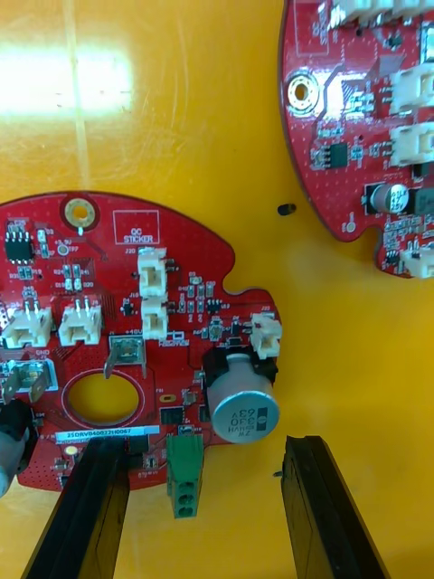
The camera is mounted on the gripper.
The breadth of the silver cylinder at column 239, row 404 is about 15mm.
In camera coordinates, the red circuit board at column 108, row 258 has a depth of 79mm.
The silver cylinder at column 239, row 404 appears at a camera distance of 78mm.
